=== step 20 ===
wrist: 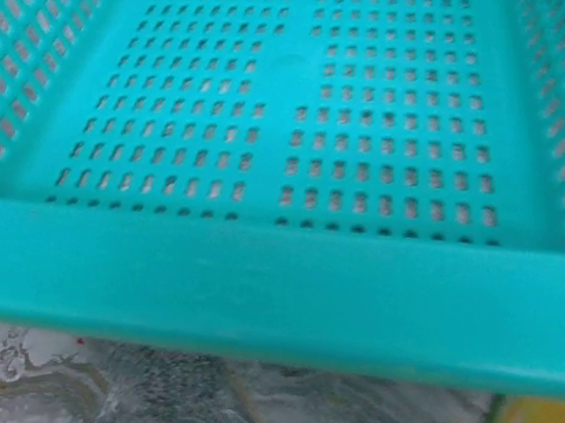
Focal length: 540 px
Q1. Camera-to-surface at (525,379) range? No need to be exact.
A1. about 7 centimeters

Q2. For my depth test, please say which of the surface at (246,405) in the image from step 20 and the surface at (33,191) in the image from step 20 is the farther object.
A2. the surface at (33,191) in the image from step 20

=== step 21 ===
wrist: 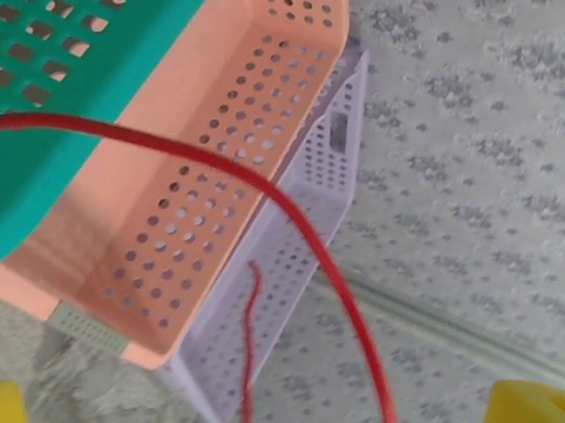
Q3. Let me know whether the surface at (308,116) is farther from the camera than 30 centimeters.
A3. yes

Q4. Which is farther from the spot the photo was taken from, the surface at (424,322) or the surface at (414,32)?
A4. the surface at (424,322)

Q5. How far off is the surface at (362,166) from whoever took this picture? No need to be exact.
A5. about 69 centimeters

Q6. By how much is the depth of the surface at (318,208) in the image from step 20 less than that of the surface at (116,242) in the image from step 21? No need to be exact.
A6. 18 centimeters

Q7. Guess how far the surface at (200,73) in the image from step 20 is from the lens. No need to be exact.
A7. about 25 centimeters

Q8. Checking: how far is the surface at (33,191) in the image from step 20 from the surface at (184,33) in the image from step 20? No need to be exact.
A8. about 11 centimeters

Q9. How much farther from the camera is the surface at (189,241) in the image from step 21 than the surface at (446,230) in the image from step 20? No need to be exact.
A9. 19 centimeters

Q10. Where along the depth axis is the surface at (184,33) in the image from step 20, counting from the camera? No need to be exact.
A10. about 27 centimeters

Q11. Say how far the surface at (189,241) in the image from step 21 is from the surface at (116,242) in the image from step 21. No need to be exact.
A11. about 5 centimeters

